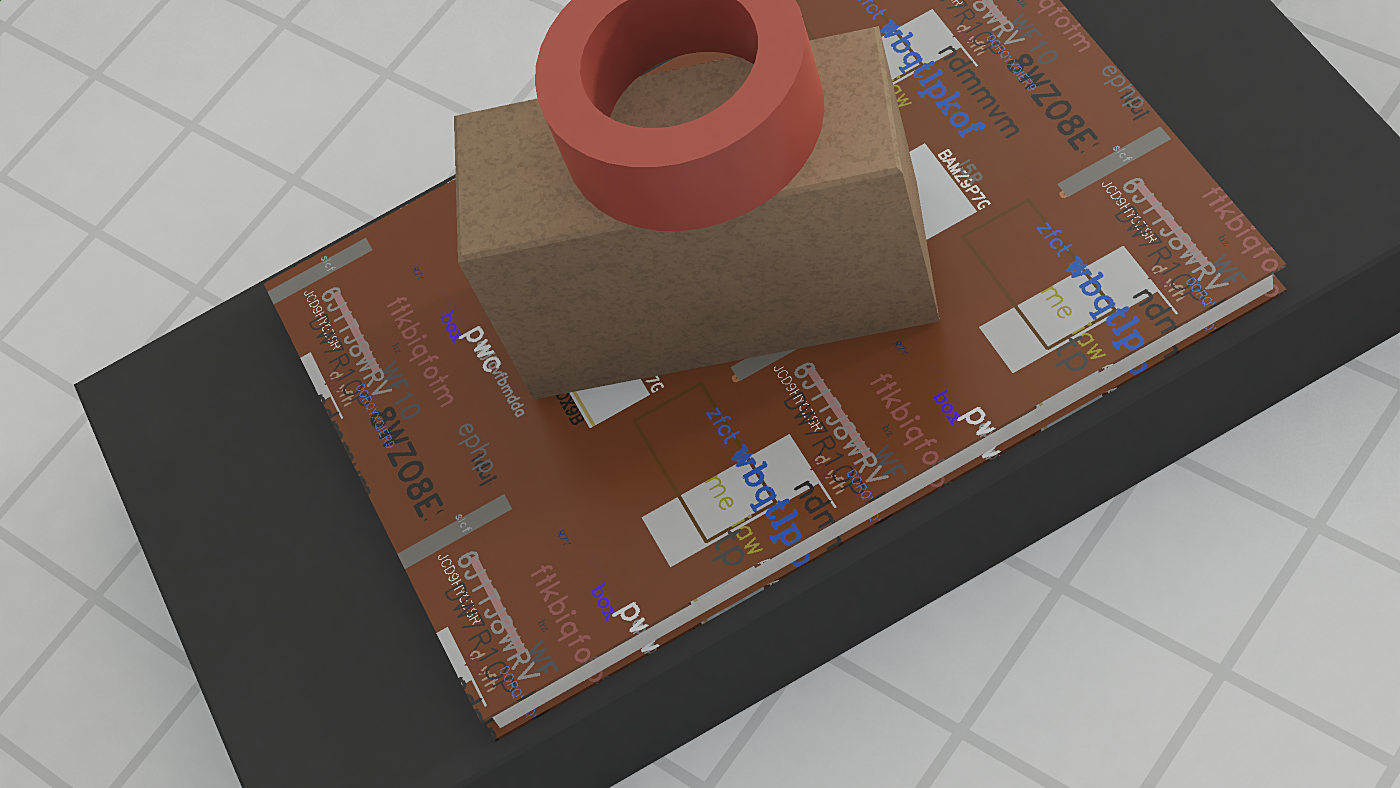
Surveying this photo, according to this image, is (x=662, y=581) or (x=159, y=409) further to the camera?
(x=159, y=409)

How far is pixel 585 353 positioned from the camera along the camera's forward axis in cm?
44.5

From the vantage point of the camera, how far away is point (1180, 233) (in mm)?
445

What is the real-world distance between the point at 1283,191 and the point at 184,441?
0.230 m

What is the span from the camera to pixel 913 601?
0.458 m

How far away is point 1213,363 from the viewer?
1.454 ft

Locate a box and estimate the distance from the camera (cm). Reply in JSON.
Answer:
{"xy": [706, 283], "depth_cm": 42.9}

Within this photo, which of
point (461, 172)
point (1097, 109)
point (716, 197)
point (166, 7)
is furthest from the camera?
point (166, 7)

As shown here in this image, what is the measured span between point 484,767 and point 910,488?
0.312 feet

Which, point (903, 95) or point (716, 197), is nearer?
point (716, 197)

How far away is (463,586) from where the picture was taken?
440 mm

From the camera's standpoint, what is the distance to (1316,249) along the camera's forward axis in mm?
448

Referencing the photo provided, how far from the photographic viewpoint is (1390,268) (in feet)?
1.470

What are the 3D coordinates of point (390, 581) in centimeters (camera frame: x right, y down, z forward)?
(-6.1, 3.7, 45.6)

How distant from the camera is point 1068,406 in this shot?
441 millimetres

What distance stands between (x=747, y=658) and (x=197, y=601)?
111mm

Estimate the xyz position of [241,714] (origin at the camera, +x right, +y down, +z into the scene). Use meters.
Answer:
(-0.088, 0.062, 0.448)

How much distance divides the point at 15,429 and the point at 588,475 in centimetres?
16.5
